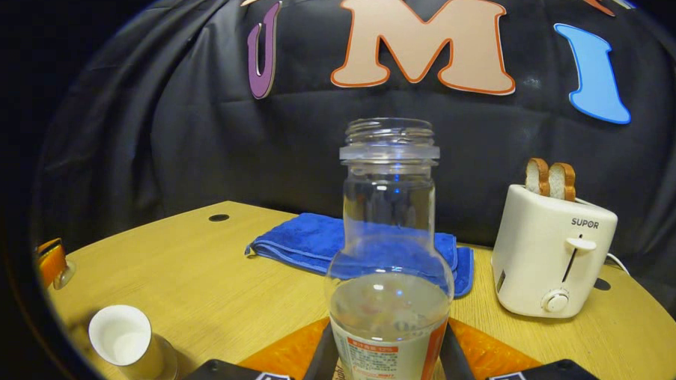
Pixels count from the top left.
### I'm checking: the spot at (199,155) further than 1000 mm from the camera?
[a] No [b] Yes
a

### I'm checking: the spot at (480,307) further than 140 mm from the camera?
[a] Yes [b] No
a

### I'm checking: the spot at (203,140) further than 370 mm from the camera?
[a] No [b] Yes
b

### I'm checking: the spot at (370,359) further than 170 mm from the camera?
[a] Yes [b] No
b

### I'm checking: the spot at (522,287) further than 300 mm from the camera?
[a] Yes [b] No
b

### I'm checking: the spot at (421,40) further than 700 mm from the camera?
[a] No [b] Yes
a

